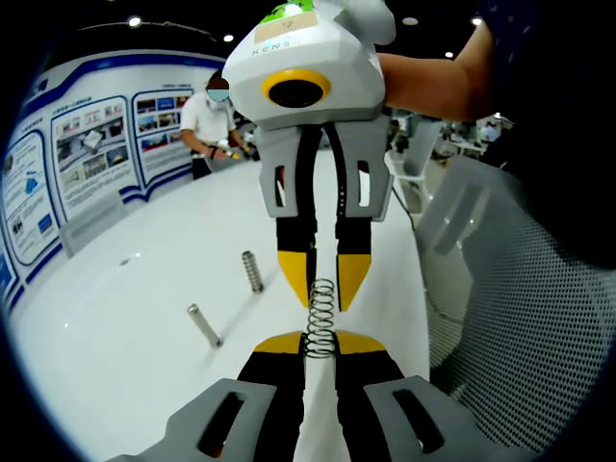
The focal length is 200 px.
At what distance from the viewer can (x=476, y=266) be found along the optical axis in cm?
18.3

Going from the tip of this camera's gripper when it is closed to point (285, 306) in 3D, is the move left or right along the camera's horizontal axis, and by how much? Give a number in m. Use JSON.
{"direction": "left", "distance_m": 0.036}

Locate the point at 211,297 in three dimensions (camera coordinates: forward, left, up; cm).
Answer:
(24.2, 13.7, -8.3)

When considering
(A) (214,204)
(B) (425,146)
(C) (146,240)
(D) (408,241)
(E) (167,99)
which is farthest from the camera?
(E) (167,99)

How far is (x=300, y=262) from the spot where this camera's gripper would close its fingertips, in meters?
0.05

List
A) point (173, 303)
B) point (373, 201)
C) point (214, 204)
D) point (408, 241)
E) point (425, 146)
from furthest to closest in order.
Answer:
point (425, 146) → point (214, 204) → point (408, 241) → point (173, 303) → point (373, 201)

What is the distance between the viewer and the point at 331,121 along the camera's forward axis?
0.348 ft

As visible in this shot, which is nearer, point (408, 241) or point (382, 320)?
point (382, 320)

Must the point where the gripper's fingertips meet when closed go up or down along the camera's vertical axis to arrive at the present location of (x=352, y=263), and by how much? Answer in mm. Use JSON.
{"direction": "up", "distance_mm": 42}

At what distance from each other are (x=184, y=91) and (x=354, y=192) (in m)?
2.89

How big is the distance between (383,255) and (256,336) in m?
0.21

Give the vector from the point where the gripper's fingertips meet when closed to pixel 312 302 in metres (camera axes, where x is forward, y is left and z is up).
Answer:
(0.025, 0.004, 0.011)

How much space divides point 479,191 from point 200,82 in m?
3.16

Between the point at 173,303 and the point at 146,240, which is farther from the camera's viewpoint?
the point at 146,240

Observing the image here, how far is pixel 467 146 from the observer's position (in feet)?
10.54

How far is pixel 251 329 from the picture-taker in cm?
19.9

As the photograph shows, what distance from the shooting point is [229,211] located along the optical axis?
52.1 cm

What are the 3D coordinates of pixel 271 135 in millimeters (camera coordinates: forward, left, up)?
(116, 26, 64)

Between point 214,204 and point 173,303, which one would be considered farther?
point 214,204

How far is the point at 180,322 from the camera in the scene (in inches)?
7.92

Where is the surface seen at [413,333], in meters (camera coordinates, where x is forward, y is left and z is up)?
(0.174, -0.102, -0.099)

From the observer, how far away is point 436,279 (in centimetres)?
24.4

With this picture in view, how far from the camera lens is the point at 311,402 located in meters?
0.13

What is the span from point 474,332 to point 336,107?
8.97 inches

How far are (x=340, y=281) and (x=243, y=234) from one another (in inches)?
12.31

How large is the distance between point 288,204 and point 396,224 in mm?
310

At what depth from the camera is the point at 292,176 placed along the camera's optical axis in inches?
4.73
